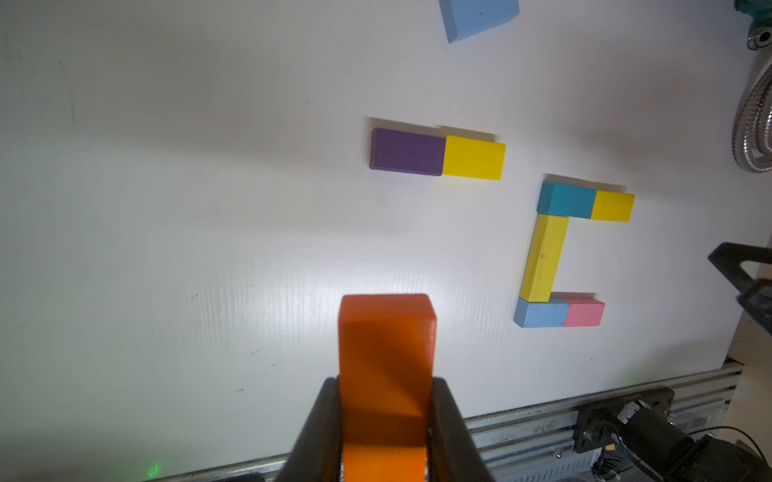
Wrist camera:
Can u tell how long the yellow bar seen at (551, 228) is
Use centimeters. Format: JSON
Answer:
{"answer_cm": 8.7}
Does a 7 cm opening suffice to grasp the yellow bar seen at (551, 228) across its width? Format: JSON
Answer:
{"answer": true}
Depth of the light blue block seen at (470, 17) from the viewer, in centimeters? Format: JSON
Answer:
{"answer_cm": 20.6}
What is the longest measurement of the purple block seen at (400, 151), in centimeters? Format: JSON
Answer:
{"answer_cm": 6.0}
